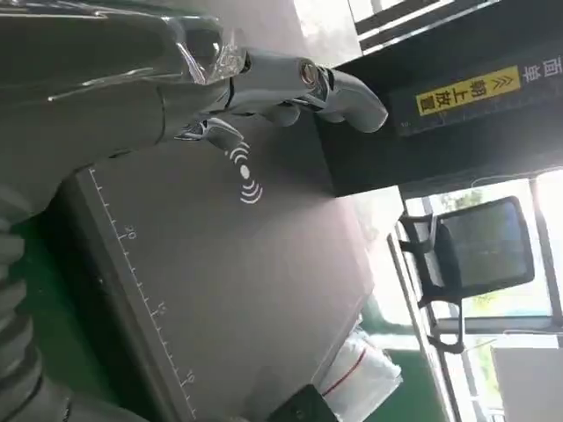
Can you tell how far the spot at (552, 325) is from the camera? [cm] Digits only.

203.6

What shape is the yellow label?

The yellow label is a rectangle.

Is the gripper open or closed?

Open, holding nothing

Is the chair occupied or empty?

Empty

